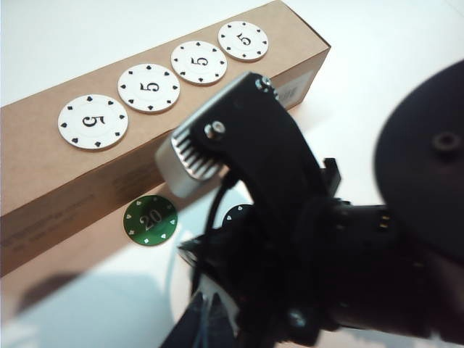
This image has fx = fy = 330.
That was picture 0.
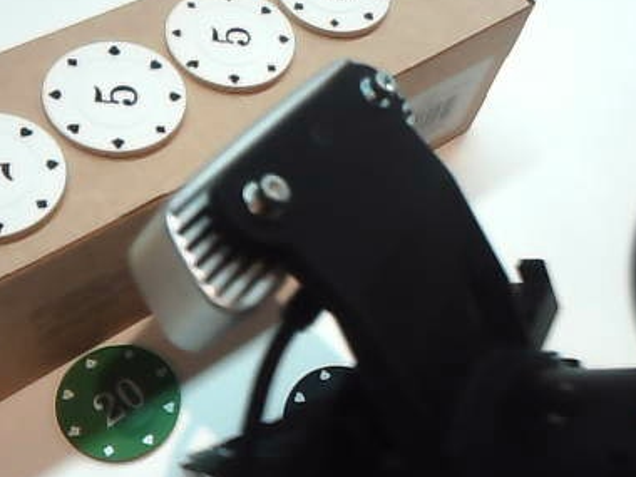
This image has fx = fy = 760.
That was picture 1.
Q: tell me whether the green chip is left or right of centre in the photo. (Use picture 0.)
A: left
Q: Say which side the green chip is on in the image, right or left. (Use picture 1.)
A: left
